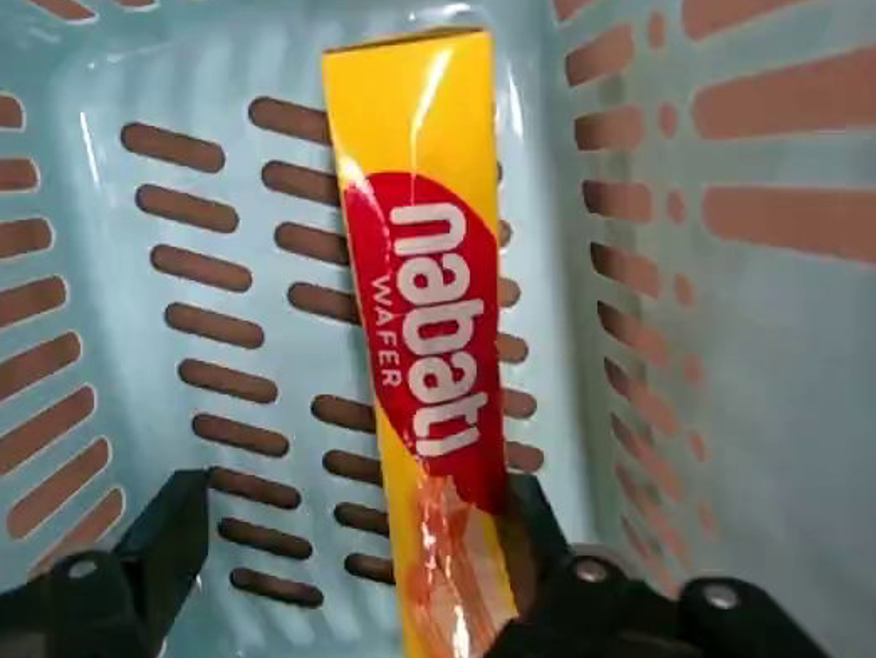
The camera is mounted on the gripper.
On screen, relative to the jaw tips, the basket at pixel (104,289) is higher.
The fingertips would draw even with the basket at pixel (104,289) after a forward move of 8.0cm.
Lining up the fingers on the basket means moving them 9.6cm to the left and 3.8cm up.
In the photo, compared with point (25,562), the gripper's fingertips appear higher.
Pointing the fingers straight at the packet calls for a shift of 1.2cm to the right and 9.0cm up.
